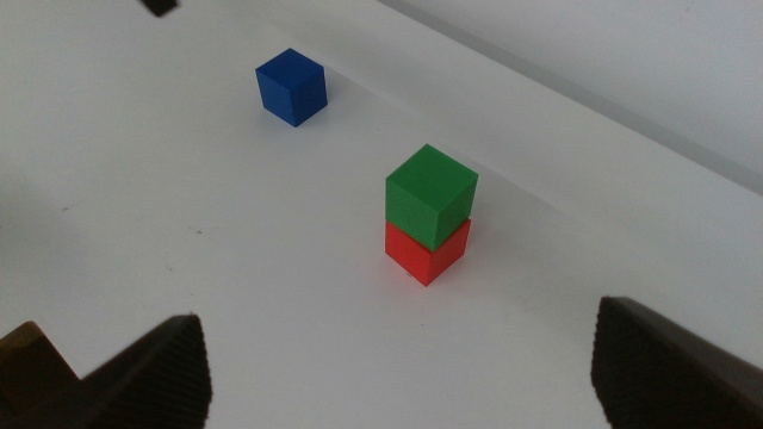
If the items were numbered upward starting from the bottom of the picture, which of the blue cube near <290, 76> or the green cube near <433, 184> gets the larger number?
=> the blue cube
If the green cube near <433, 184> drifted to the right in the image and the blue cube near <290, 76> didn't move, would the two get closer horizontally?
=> no
